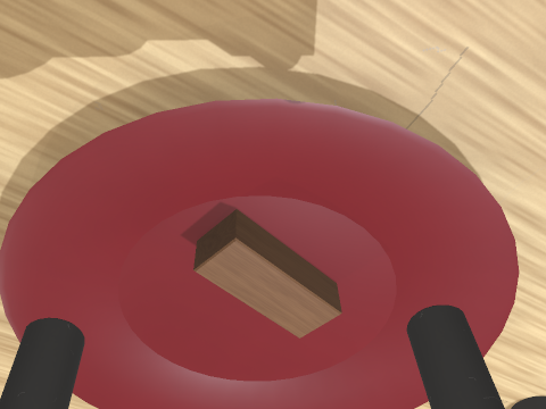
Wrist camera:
### Range to the block at pixel (266, 275)?
Options: 208cm | 97cm | 45cm | 21cm
21cm

### camera to the plate at pixel (303, 192) distance pls
Options: 2cm | 5cm | 10cm | 21cm
21cm

### Distance of the spot at pixel (182, 342) from the lens?
Options: 54cm | 13cm | 27cm
27cm

